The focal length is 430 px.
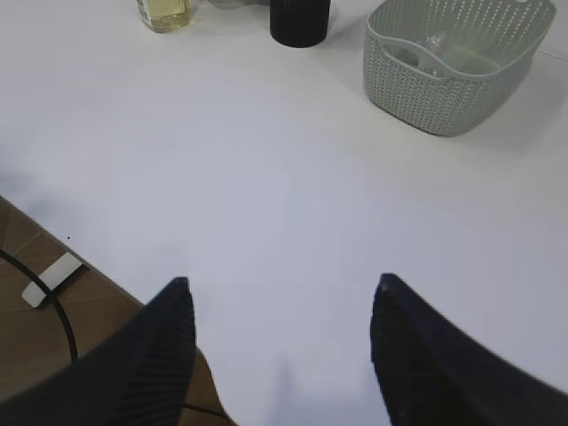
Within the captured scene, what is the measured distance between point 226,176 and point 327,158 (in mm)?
107

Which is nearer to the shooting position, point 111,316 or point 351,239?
point 351,239

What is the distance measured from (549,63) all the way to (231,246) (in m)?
0.487

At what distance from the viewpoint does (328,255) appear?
0.386m

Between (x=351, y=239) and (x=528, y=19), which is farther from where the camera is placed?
(x=528, y=19)

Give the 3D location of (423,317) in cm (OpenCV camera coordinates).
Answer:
(2.9, 2.6, 9.2)

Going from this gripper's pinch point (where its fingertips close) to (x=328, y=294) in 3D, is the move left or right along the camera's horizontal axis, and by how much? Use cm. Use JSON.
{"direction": "right", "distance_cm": 3.7}

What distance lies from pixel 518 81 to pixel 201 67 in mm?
396

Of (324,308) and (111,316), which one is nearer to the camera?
(324,308)

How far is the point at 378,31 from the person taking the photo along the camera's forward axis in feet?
1.606

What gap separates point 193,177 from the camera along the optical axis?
1.433 ft

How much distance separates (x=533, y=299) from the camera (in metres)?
0.363

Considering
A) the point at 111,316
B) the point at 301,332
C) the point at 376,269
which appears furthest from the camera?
the point at 111,316

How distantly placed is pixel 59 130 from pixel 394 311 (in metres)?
0.471

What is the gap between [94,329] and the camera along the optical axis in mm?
1176

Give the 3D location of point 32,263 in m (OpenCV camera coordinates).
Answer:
(-0.743, 0.197, 1.288)

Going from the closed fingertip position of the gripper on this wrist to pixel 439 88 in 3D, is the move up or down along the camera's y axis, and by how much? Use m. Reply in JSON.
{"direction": "up", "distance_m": 0.130}

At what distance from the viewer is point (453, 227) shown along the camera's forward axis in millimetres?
406

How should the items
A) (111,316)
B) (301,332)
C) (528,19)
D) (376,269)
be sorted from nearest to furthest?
(301,332) < (376,269) < (528,19) < (111,316)

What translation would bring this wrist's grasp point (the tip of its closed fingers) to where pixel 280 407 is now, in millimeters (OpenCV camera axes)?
(-2, 123, 186)

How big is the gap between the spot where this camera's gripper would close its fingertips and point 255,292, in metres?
0.248

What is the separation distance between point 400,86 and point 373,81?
39mm

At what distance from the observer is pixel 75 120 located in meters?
0.485

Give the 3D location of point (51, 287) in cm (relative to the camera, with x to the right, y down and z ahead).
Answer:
(-65.8, 25.5, 123.1)

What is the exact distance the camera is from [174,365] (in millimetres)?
99

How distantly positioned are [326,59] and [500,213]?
0.288m

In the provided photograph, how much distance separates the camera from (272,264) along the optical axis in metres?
0.379
